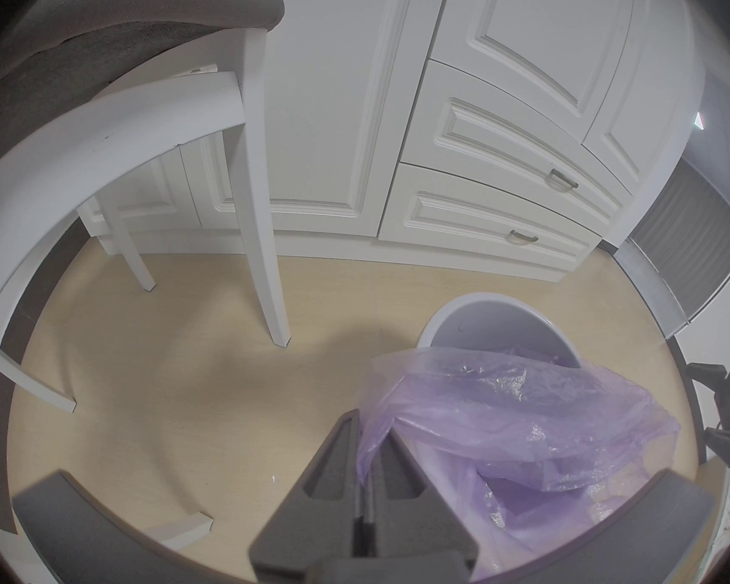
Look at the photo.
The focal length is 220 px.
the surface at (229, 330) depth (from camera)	37.8 centimetres
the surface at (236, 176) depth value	15.6 centimetres
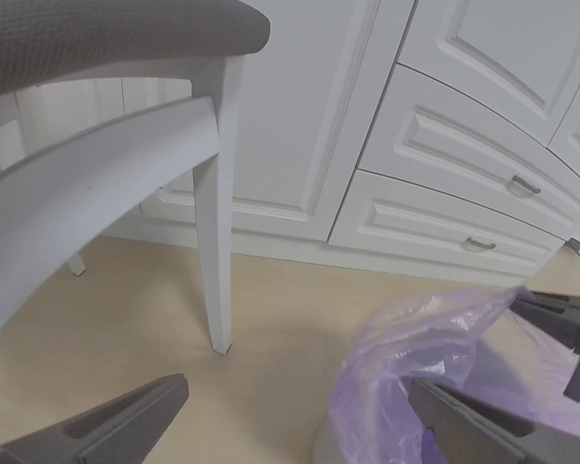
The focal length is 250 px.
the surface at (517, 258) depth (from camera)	57.1 centimetres
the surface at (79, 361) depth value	30.5 centimetres
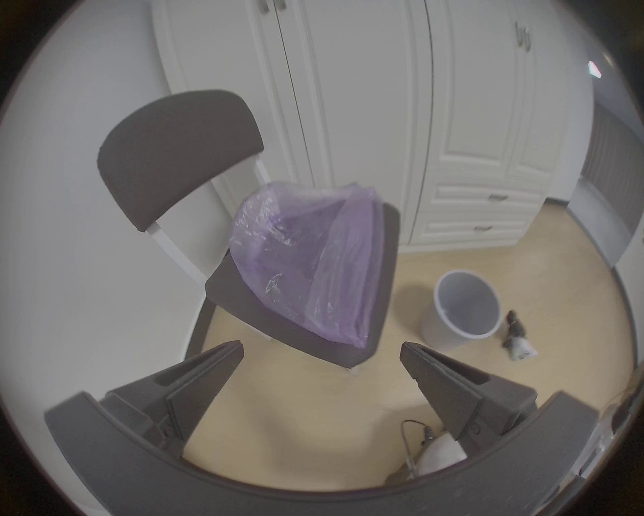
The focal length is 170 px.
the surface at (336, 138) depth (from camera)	47.0 centimetres
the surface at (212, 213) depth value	82.7 centimetres
